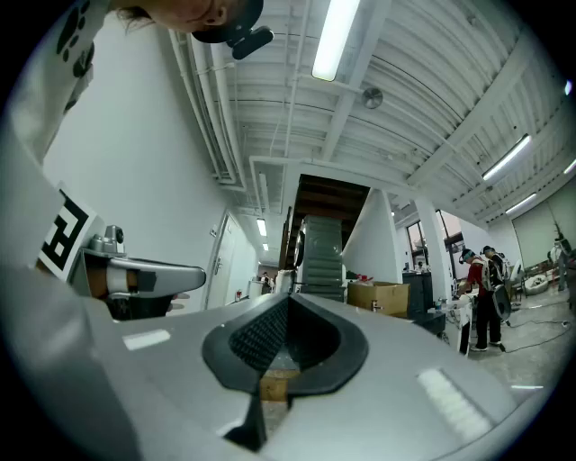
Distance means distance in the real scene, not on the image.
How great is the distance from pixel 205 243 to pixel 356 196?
8.797 feet

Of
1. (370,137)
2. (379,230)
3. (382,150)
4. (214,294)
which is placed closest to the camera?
(370,137)

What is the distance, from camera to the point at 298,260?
1590 millimetres

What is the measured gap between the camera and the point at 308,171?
5.979 ft

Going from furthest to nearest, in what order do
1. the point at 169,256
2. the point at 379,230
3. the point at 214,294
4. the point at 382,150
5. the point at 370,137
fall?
the point at 214,294, the point at 379,230, the point at 382,150, the point at 370,137, the point at 169,256

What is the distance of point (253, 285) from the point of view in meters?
4.247

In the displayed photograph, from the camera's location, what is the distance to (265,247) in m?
4.282

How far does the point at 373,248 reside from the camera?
196.7 centimetres

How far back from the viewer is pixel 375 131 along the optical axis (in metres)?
1.312

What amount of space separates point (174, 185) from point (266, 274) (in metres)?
3.603

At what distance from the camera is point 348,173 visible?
1761mm

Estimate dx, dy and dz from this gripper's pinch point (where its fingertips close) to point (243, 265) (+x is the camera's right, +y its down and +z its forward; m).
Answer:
(-1.465, 1.118, 4.033)

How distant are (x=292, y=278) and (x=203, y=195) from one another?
1.849 meters

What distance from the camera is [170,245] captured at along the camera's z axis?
3.860 feet

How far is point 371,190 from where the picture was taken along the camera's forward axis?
87.42 inches

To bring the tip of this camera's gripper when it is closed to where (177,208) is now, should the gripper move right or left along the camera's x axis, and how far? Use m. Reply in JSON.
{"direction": "left", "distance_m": 1.218}

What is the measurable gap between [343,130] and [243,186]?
65.18 inches

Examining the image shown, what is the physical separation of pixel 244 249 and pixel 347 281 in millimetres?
3173

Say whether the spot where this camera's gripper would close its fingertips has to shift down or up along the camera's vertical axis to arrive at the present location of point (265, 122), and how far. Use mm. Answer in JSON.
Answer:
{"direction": "up", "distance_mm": 1366}

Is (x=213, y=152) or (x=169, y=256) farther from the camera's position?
(x=213, y=152)

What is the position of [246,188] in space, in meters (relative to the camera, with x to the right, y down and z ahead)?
(-0.709, -0.656, 2.118)

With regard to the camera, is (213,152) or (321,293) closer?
(321,293)

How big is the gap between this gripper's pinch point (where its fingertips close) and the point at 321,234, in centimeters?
153.0

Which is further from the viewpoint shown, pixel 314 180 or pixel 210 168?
pixel 314 180

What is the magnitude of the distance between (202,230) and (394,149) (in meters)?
3.006

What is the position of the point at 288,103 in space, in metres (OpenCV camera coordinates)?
(-0.011, -1.376, 1.186)

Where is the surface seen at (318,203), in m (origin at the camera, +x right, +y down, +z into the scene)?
(0.520, -0.448, 2.405)
